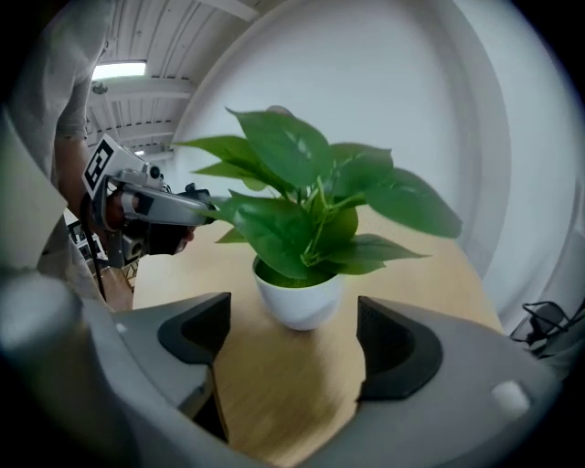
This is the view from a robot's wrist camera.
<question>Find the real distance, not the image one, between pixel column 276, row 110 and pixel column 327, row 121. Answer in cm.</question>
<answer>Pixel column 276, row 110 and pixel column 327, row 121 are 42.1 cm apart.</answer>
<question>Tell me the depth offset from pixel column 306, row 105 to pixel column 193, row 150. Answer in cm.</question>
<answer>Depth-wise, pixel column 193, row 150 exceeds pixel column 306, row 105 by 117.4 cm.</answer>
<question>Checking: how far is pixel column 276, row 110 from my camera right now? Answer in cm.</question>
<answer>The range from the camera to pixel column 276, row 110 is 44.4 cm.</answer>
<question>Along the viewing direction, how far away is pixel column 316, row 115? Answer in cm.</question>
<answer>Pixel column 316, row 115 appears at a camera distance of 72.0 cm.</answer>
<question>which of pixel column 257, row 104 and pixel column 327, row 121 does the camera see from farther away</question>
<answer>Of pixel column 257, row 104 and pixel column 327, row 121, the one sitting further away is pixel column 257, row 104.</answer>
<question>Depth of pixel column 353, row 125 from the viewer? Answer in cm.</question>
<answer>Judging by eye, pixel column 353, row 125 is 63.2 cm from the camera.</answer>
